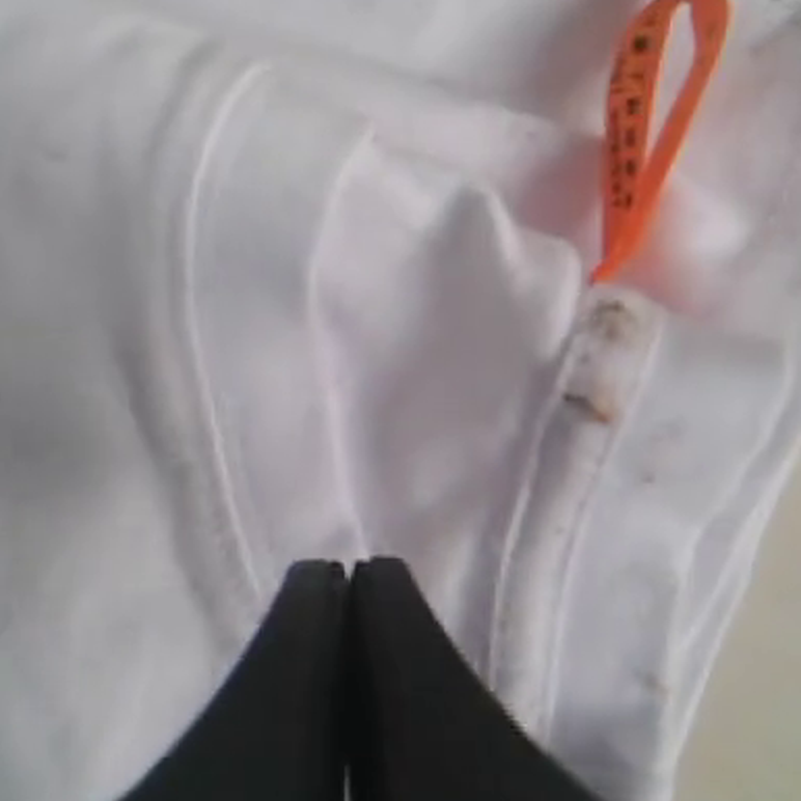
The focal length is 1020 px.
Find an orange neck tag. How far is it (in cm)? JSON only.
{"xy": [631, 173], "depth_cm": 16.2}
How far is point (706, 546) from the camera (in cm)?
16.2
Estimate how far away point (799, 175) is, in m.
0.170
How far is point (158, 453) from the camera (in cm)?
17.4
